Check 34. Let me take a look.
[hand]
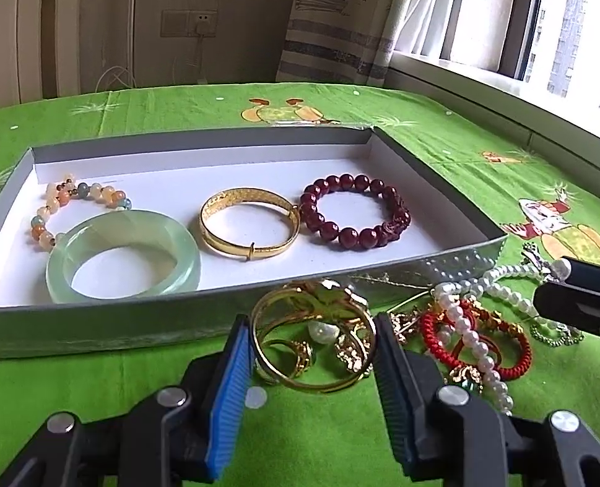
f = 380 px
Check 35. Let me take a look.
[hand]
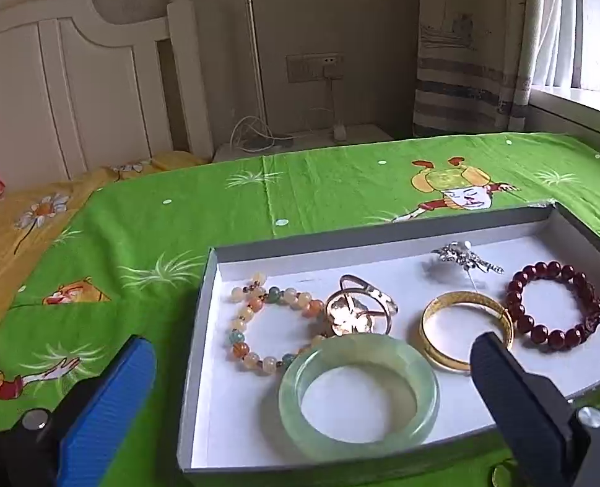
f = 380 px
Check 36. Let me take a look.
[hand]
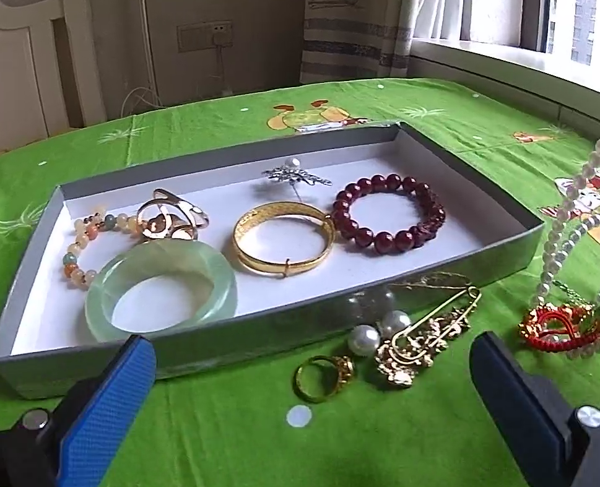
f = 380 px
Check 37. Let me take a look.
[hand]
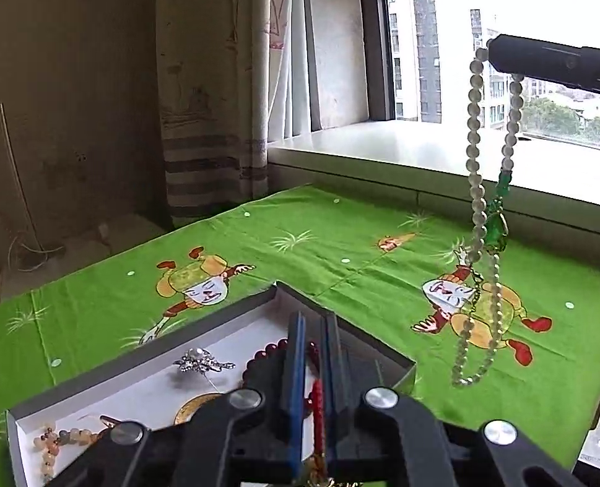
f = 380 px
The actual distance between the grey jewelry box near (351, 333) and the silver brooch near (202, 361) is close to 4.9in.
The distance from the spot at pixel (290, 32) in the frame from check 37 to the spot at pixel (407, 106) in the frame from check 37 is 17.0in.
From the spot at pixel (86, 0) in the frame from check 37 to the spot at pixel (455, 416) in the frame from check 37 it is 52.6in.
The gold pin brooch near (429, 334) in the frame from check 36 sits 6.4in from the camera.
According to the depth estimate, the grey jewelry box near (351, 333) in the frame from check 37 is 12.2in from the camera.
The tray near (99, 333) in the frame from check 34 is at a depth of 5.4in.
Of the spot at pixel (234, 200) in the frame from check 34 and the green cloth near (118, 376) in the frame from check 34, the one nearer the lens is the green cloth near (118, 376) in the frame from check 34.
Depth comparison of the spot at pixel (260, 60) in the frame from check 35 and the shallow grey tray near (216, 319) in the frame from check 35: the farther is the spot at pixel (260, 60) in the frame from check 35.
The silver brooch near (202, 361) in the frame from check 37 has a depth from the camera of 11.7in.
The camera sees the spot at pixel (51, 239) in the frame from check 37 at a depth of 40.2in.
